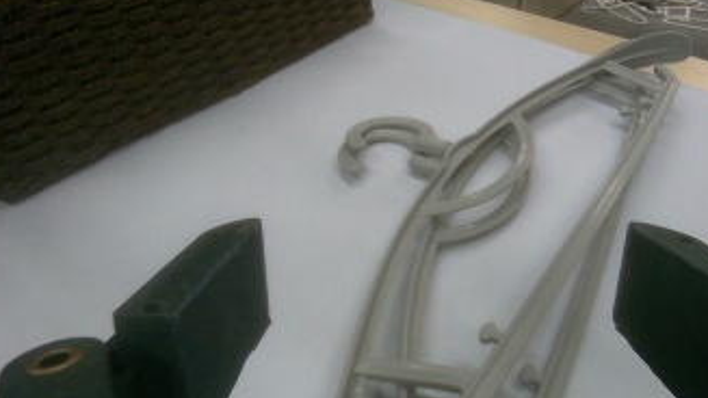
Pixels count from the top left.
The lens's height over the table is 21.5 cm.
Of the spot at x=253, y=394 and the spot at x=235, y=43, the spot at x=235, y=43 is higher.
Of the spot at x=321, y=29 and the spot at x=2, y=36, the spot at x=321, y=29 is lower.
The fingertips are 13.0 cm off the table.
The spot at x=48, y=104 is 5.5 cm above the table.
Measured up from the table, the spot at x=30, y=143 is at 3.5 cm.
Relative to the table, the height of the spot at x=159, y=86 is 3.4 cm.
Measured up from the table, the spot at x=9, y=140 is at 4.3 cm.
